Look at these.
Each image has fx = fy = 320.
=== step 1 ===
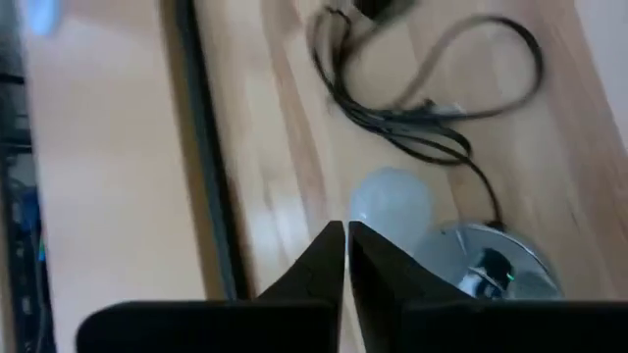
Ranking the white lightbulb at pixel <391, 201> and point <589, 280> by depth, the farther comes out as the white lightbulb at pixel <391, 201>.
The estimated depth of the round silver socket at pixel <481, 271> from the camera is 201 millimeters.
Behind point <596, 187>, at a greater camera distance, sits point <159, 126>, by 279 millimeters.
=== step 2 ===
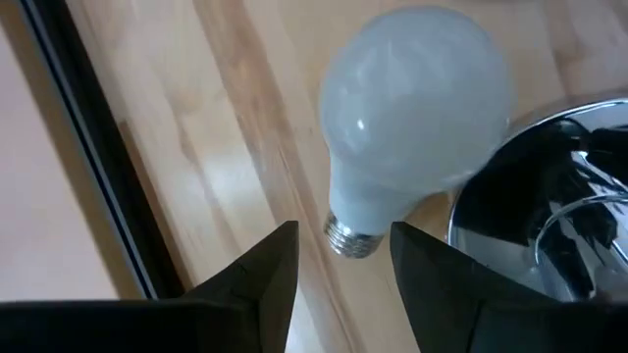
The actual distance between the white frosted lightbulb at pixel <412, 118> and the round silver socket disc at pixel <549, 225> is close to 68 millimeters.
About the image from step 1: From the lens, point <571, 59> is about 179 millimeters away.
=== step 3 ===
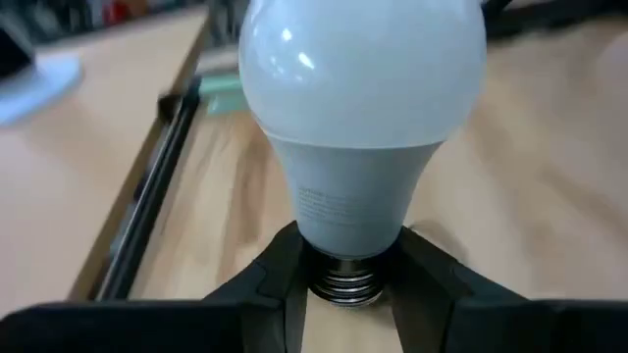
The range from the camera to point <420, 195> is 370 millimeters.
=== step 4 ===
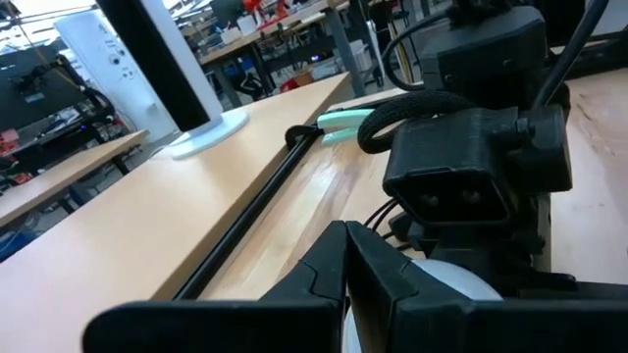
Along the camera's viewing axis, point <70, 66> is 2179 millimeters out.
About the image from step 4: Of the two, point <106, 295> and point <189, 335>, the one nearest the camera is point <189, 335>.
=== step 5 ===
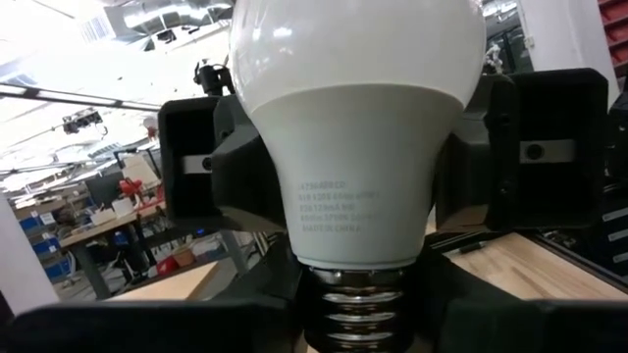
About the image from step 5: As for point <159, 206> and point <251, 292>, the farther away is point <159, 206>.
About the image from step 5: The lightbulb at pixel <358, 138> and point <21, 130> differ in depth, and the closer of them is the lightbulb at pixel <358, 138>.
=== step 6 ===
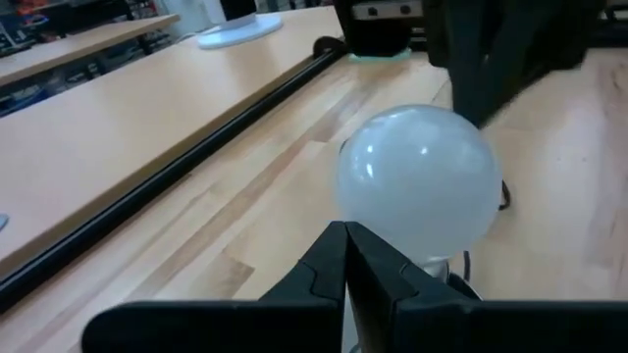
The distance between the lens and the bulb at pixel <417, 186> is 111 millimeters.
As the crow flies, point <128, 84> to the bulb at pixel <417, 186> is 950 millimeters.
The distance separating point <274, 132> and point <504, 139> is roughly 290 millimeters.
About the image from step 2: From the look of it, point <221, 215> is 181 millimeters from the camera.
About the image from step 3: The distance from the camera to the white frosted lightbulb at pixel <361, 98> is 57 millimeters.
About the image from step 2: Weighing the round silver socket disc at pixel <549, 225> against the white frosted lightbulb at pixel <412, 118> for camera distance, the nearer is the white frosted lightbulb.
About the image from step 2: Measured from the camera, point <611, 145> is 98 millimeters away.
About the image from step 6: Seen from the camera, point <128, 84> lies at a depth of 848 millimeters.
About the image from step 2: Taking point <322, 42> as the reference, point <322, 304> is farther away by 34 millimeters.
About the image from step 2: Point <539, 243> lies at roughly 113 millimeters from the camera.
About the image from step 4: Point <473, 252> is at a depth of 150 millimeters.
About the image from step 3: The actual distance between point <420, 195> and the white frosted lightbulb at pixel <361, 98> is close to 335 millimeters.
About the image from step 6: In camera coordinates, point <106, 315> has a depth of 34 millimeters.
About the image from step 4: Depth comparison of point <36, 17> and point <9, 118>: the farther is point <36, 17>.
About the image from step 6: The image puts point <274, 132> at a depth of 458 millimeters.
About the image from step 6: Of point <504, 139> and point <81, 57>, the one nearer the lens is point <504, 139>.
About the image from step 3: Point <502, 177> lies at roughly 364 millimeters from the camera.
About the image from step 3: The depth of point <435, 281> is 64 millimeters.
